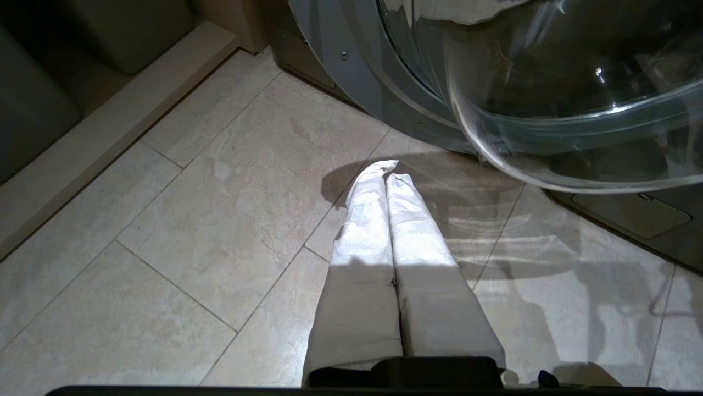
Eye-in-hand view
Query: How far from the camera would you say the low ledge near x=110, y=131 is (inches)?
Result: 32.3 inches
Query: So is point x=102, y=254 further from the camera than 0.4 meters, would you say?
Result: Yes
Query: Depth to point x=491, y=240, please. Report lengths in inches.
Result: 30.4 inches
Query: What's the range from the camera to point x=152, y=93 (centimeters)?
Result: 87.1 centimeters
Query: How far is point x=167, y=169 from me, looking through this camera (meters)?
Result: 0.828 meters
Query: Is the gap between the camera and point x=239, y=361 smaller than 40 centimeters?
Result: No
